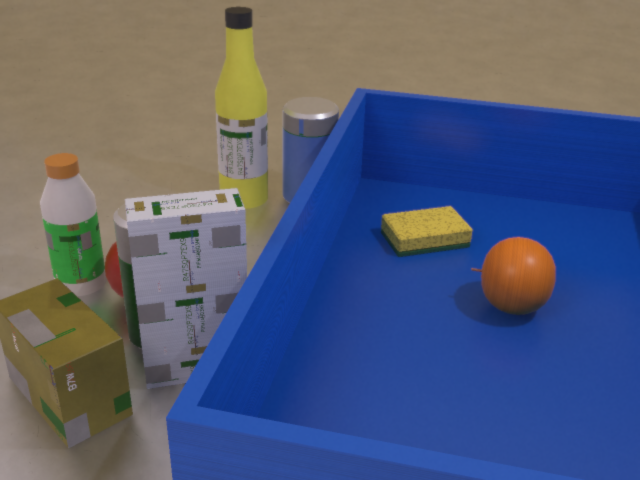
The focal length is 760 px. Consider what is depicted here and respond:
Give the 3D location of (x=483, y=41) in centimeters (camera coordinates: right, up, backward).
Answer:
(33.6, 40.7, -156.9)

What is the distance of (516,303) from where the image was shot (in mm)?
715

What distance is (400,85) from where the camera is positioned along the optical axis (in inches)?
52.22

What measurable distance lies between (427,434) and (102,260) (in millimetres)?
371

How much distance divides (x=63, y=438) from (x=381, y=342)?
287 millimetres

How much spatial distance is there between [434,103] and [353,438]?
0.574 meters

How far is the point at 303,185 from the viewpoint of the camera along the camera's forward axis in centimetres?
72.2

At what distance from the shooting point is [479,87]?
132.8 centimetres

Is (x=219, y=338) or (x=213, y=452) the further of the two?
(x=219, y=338)

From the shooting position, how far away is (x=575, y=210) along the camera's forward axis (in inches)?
37.04

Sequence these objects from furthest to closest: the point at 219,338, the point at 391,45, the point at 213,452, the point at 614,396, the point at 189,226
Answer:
the point at 391,45 > the point at 614,396 > the point at 189,226 > the point at 219,338 > the point at 213,452

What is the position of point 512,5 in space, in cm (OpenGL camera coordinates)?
(46.2, 56.3, -183.7)

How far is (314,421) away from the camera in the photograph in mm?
619

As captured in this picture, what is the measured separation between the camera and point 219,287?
0.617 m

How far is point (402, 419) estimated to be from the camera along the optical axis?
2.044 ft

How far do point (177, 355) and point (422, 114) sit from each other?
0.462 meters

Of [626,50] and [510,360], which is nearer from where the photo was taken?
[510,360]
